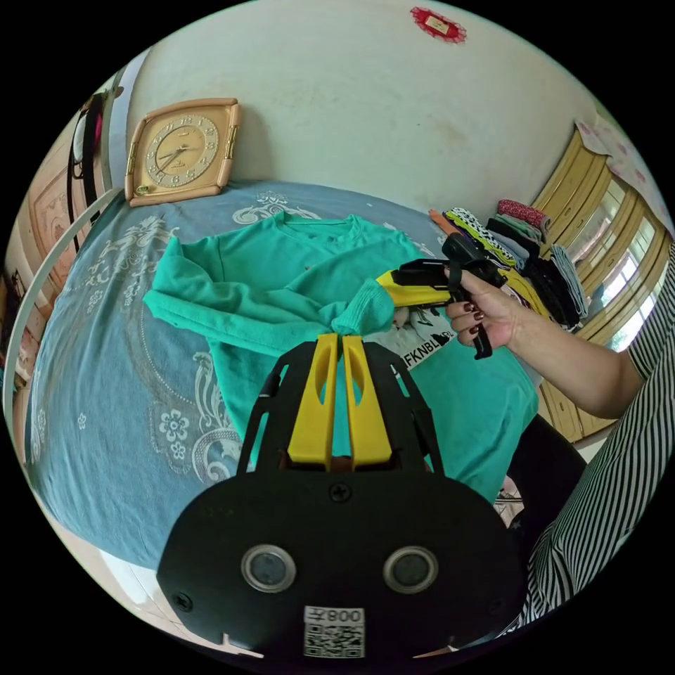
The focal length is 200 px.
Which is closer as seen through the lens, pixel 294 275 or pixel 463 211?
pixel 294 275

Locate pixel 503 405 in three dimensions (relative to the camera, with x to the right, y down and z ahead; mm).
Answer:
(483, 183, 451)

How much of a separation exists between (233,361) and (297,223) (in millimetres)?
582

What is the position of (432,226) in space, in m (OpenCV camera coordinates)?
(0.670, -0.853, 1.197)

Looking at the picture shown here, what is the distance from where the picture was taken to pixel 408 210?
120.0cm

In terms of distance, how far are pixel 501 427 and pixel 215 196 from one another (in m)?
1.383

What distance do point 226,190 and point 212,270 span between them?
0.663 meters

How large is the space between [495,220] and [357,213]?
1.595 meters

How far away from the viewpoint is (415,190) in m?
1.159

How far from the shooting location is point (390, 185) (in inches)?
43.24

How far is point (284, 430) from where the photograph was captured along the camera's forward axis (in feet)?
0.225

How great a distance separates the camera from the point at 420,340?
506mm

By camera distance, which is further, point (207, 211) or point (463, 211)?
point (463, 211)

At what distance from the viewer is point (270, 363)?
1.147 feet

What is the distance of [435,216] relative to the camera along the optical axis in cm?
124.1

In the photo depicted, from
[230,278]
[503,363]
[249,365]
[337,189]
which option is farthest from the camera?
[337,189]

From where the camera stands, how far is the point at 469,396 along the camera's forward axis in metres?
0.444

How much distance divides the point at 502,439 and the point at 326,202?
1175 millimetres

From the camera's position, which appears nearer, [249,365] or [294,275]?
[249,365]

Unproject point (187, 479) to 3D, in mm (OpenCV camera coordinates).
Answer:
(-242, 214, 209)

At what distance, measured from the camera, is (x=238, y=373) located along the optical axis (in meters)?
0.320

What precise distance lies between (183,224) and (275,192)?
487 millimetres

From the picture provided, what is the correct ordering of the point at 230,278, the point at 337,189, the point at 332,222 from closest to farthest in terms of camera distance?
the point at 230,278 → the point at 332,222 → the point at 337,189
